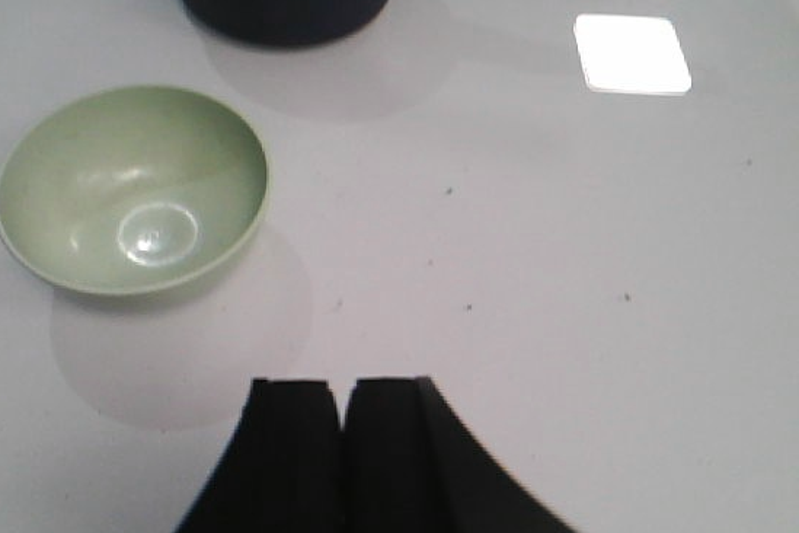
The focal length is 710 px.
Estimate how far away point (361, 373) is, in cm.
36.6
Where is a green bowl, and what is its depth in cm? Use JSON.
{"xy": [131, 194], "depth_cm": 42.7}
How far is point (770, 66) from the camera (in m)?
0.51
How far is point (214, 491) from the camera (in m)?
0.09
